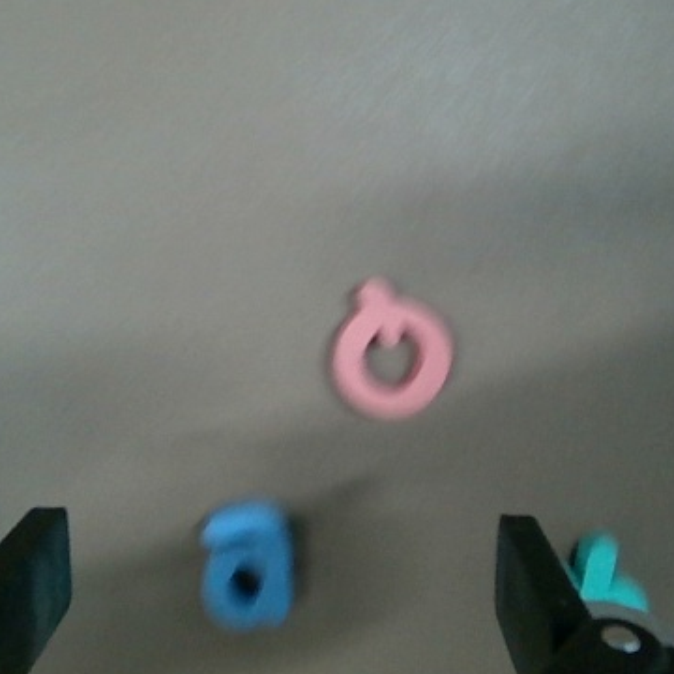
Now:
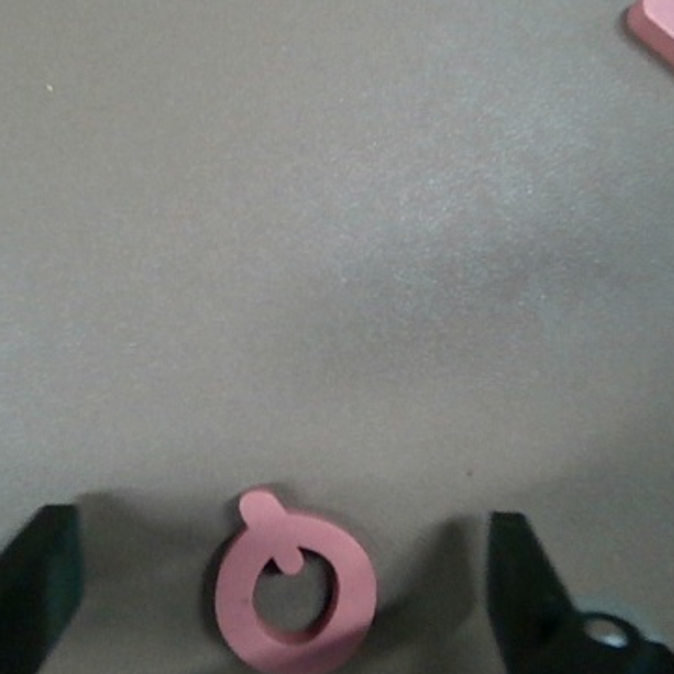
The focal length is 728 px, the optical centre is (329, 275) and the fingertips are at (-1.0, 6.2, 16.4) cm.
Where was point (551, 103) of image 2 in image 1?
[624, 16]
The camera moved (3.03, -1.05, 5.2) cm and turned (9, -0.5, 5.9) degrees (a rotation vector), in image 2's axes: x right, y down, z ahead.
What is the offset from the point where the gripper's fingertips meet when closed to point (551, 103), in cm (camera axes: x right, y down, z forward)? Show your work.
In image 1: (624, 16)
Lens distortion: small
Without the rotation = (624, 16) rotated by (-9, 0.5, -5.9) degrees = (597, 111)
Disparity in x = 597 - 551 = 46 px
Pixels from centre = 597 - 329 = 268 px
Depth = (focal length × move right - pixels from centre × move ahead) / disparity = (728 × 3.03 - 268 × 5.2) / 46 = (2205.84 - 1393.6) / 46 = 812.24 / 46 = 17.7 cm
Right of the camera = (x - centre x) × depth / focal length = (551 - 329) × 17.7 / 728 = 5.4 cm
Down from the camera = (y - centre y) × depth / focal length = (103 - 275) × 17.7 / 728 = -4.2 cm
Offset = (right, down, depth) - fingertips = (5.4, -4.2, 17.7) - (-1.0, 6.2, 16.4) = (6.4, -10.4, 1.3) cm
Between the fingers? no
